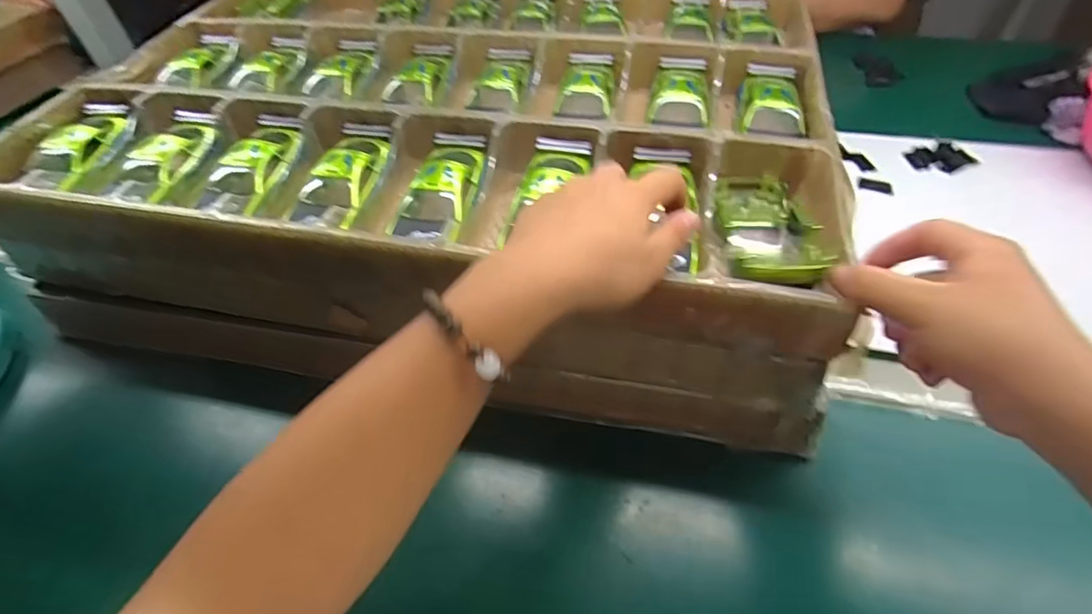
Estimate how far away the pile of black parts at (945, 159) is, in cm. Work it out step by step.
Opposite edges: (903, 153), (979, 162)
Actual size ≈ 8.4 cm
Apparent size = sqrt((979 - 903)^2 + (162 - 153)^2) = 77 px
Focal length ≈ 540 px
Distance from the camera = focal length * actual size / apparent size = 540 * 8.4 / 77 = 58.9 cm
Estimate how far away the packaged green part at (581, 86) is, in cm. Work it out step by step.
Opposite edges: (584, 53), (584, 118)
Actual size ≈ 5.9 cm
Apparent size = 118 - 53 = 65 px
Distance from the camera = focal length * actual size / apparent size = 540 * 5.9 / 65 = 49.0 cm
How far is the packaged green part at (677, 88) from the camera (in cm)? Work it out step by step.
Opposite edges: (677, 58), (677, 125)
Actual size ≈ 6.0 cm
Apparent size = 125 - 58 = 67 px
Distance from the camera = focal length * actual size / apparent size = 540 * 6.0 / 67 = 48.4 cm
